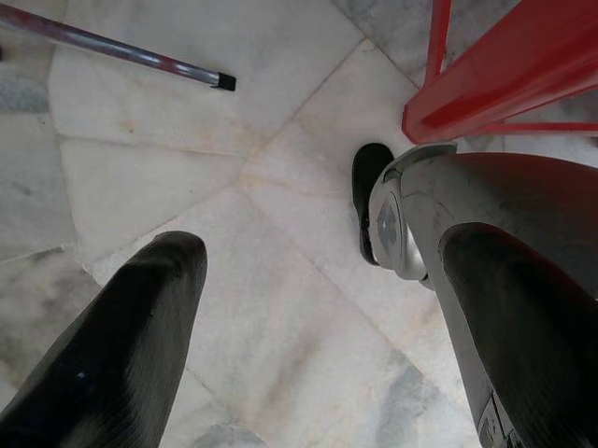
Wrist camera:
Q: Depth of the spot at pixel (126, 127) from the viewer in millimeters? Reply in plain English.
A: The spot at pixel (126, 127) is at a depth of 611 mm.
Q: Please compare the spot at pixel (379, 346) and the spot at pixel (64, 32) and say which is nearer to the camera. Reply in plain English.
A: The spot at pixel (379, 346) and the spot at pixel (64, 32) differ in depth, and the closer of them is the spot at pixel (64, 32).
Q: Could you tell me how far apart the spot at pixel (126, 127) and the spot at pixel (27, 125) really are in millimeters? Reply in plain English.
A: The real-world distance between the spot at pixel (126, 127) and the spot at pixel (27, 125) is approximately 168 mm.
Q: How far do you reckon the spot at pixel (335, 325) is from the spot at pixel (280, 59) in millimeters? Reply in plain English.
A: The estimated distance from the spot at pixel (280, 59) to the spot at pixel (335, 325) is 441 mm.
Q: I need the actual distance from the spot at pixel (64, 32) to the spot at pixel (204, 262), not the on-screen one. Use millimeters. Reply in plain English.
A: From the spot at pixel (64, 32) to the spot at pixel (204, 262) it is 456 mm.
